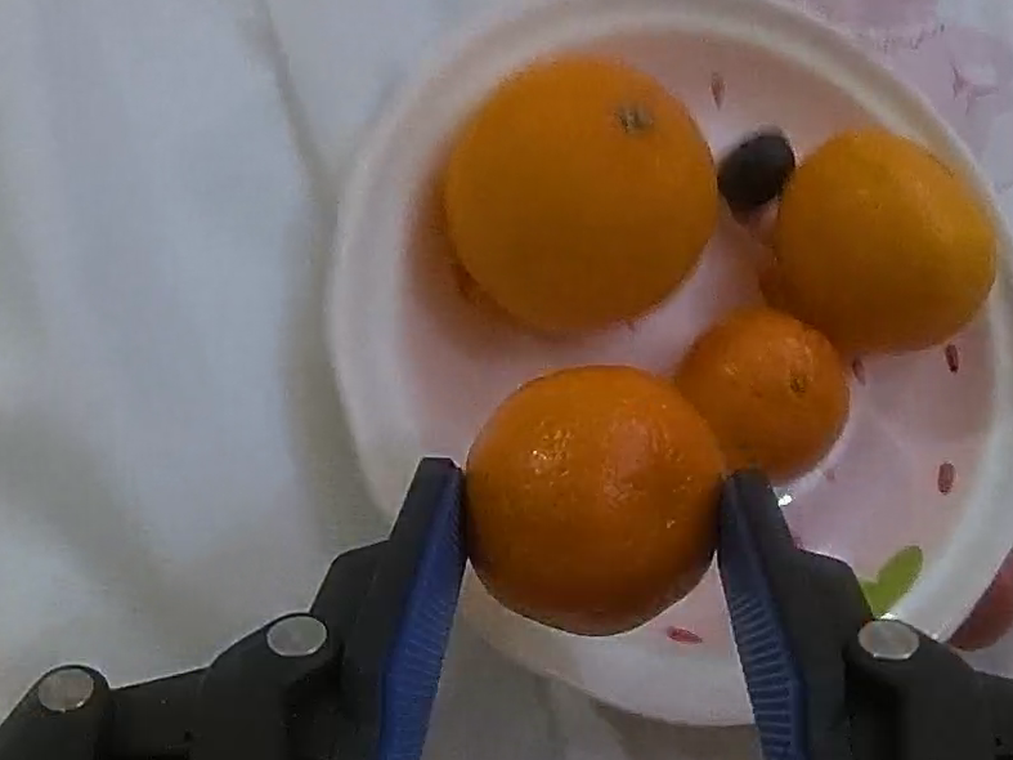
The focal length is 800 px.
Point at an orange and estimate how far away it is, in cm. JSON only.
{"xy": [595, 470], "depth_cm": 11.0}
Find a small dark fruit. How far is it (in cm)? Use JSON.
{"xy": [760, 161], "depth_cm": 21.4}
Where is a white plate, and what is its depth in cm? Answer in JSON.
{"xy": [938, 452], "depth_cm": 21.1}
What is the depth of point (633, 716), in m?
0.171
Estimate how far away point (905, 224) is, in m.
0.183
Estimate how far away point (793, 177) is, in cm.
20.1
